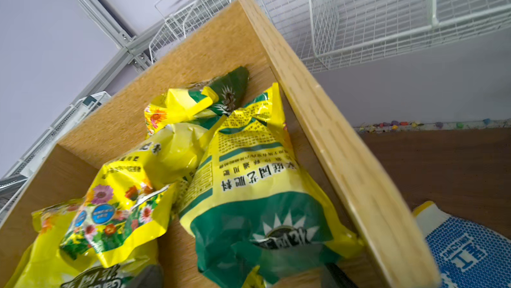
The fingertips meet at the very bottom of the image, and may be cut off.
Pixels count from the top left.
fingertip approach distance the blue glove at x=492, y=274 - 13.8 centimeters
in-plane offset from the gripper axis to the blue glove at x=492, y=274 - 34.8 centimeters right, 17.8 centimeters down
